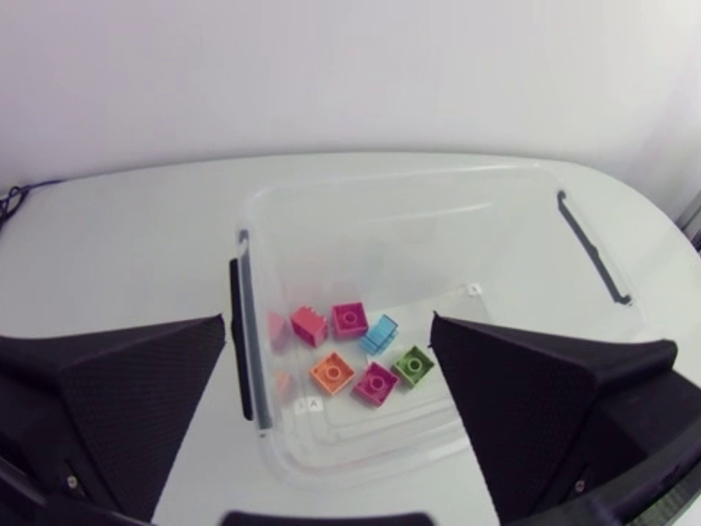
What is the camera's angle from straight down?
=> 34°
